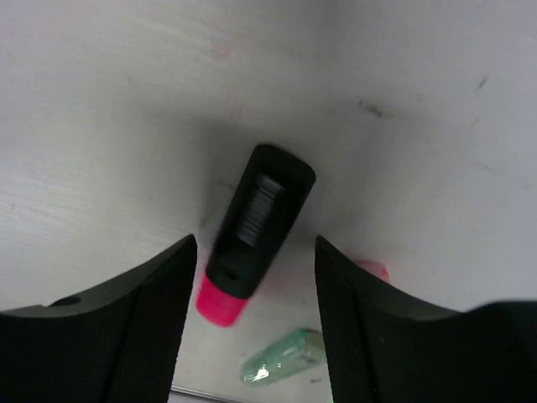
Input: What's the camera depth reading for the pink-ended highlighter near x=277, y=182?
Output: 11cm
